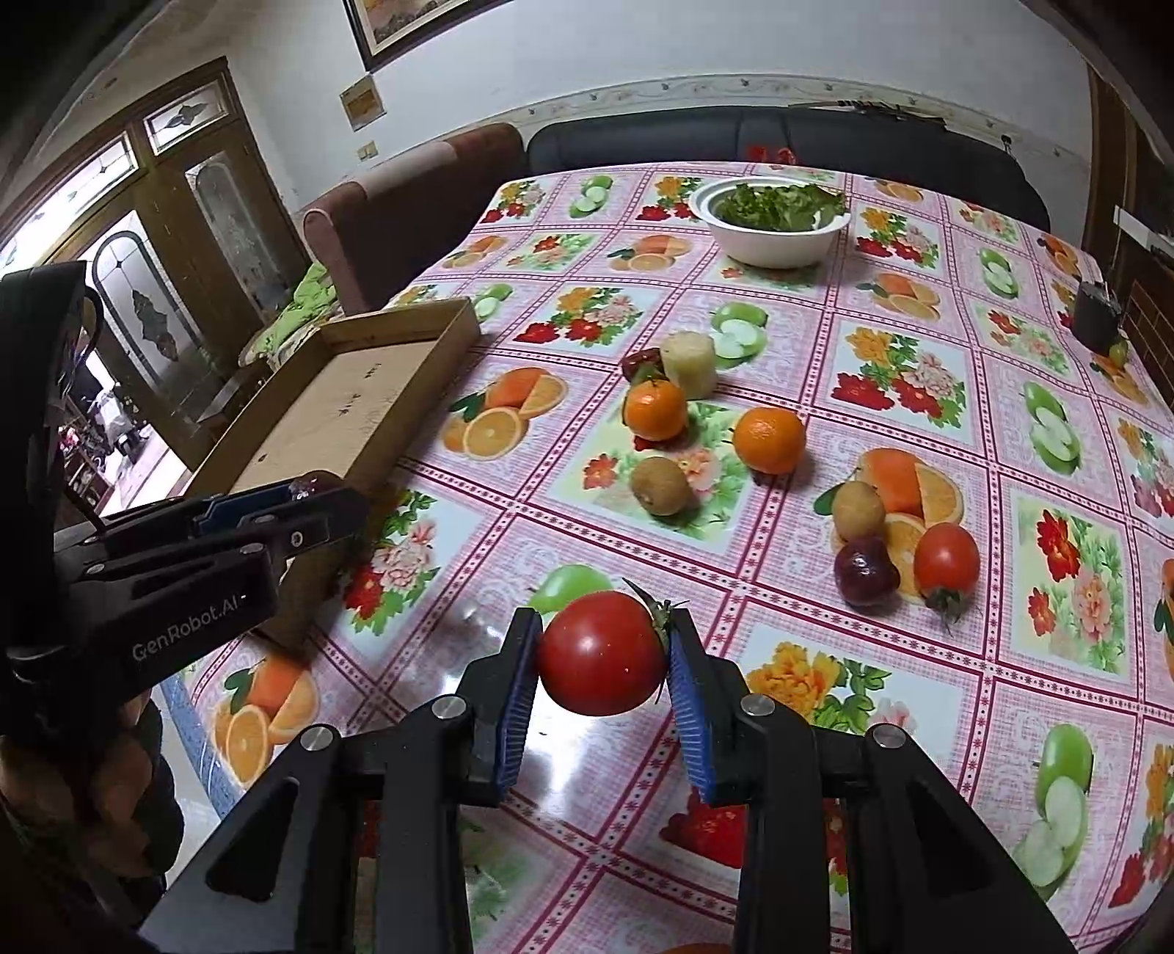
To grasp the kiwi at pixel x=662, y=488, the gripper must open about 2.4 centimeters.
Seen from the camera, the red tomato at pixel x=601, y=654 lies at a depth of 10.1 centimeters.
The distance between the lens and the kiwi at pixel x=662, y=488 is 20.2 centimeters.
